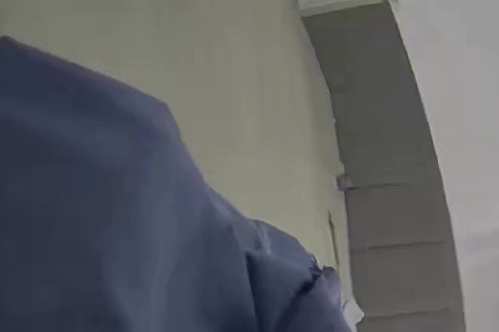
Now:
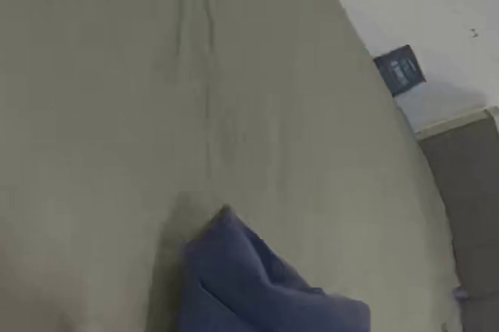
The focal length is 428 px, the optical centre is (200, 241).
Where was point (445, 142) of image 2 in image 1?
[332, 23]
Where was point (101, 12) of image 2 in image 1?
out of view
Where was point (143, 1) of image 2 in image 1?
out of view
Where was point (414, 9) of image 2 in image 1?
out of view
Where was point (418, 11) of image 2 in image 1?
out of view
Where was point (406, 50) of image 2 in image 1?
out of view
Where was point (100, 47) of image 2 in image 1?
out of view
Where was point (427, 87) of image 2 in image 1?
out of view
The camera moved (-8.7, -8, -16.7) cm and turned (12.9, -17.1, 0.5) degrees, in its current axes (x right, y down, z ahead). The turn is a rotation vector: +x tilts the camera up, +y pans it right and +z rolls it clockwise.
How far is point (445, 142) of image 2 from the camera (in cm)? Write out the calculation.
Same point in image 1: (332, 23)
Lens distortion: too large to triangulate
Depth ≈ 129.8 cm
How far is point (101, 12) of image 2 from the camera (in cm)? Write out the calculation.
Same point in image 1: out of view, so can't triangulate
Depth ≈ 19.2 cm
